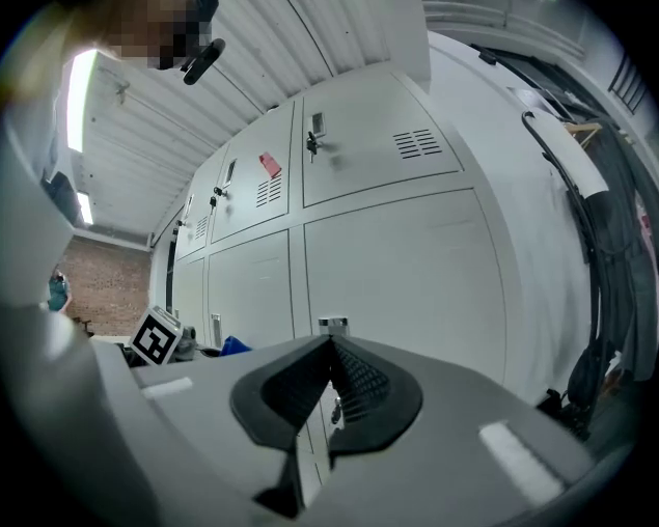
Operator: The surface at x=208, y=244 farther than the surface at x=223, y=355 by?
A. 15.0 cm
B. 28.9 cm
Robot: A
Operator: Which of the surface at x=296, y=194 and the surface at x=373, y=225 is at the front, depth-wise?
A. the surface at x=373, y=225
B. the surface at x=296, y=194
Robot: A
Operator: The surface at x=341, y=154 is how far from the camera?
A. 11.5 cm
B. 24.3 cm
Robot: B
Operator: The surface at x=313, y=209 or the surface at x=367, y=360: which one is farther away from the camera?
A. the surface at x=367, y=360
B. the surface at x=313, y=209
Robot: B
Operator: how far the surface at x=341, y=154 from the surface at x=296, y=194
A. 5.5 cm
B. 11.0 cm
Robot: B
